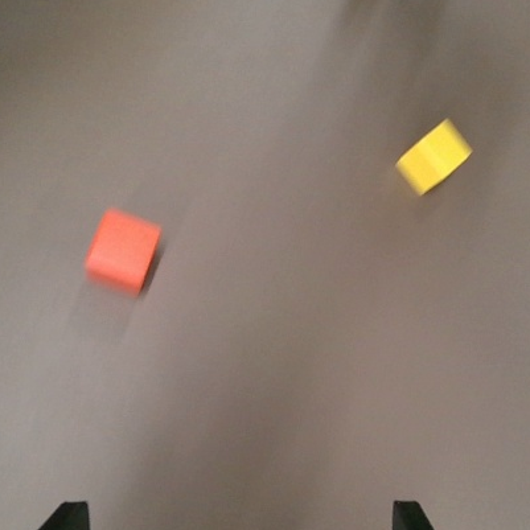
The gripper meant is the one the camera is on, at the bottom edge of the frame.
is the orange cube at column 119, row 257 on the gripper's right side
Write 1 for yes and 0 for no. 0
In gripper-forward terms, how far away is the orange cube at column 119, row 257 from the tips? Approx. 28.8 centimetres.
